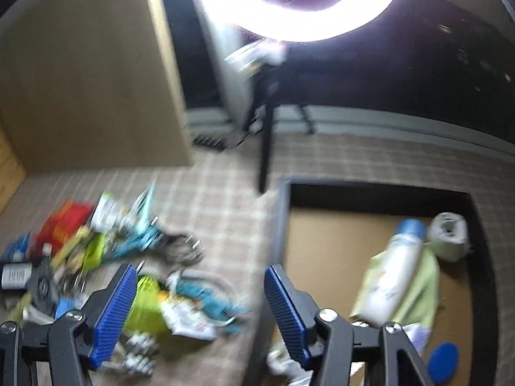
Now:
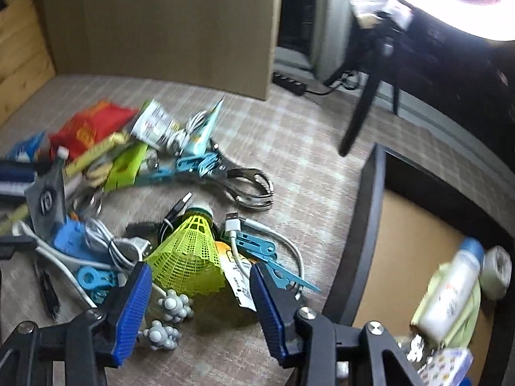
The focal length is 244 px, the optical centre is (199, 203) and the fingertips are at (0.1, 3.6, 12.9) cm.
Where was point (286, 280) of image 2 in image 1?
[218, 309]
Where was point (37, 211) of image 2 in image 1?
[38, 296]
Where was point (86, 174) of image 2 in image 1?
[67, 262]
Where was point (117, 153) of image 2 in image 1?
[86, 243]
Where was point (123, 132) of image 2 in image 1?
[86, 225]
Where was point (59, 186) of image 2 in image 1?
[49, 275]
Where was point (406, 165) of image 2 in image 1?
[306, 185]
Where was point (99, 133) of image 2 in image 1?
[70, 229]
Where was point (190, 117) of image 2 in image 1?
[134, 200]
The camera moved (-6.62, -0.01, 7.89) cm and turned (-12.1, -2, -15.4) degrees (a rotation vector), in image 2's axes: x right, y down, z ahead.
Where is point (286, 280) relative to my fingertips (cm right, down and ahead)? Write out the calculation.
Match in image 1: (218, 309)
Lens distortion: too large to triangulate
Depth: about 18.7 cm
Right of the camera: about 7.2 cm
Down from the camera: about 6.4 cm
Offset = (right, down, depth) - fingertips = (7.2, 6.4, 18.7) - (0.1, 3.6, 12.9) = (7.1, 2.8, 5.8) cm
Between the fingers? no
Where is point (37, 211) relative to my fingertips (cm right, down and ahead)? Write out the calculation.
Match in image 1: (38, 296)
Lens distortion: too large to triangulate
Depth: about 24.7 cm
Right of the camera: about -19.6 cm
Down from the camera: about 0.9 cm
Offset = (right, down, depth) - fingertips = (-19.6, 0.9, 24.7) - (0.1, 3.6, 12.9) = (-19.7, -2.7, 11.8) cm
Between the fingers? no
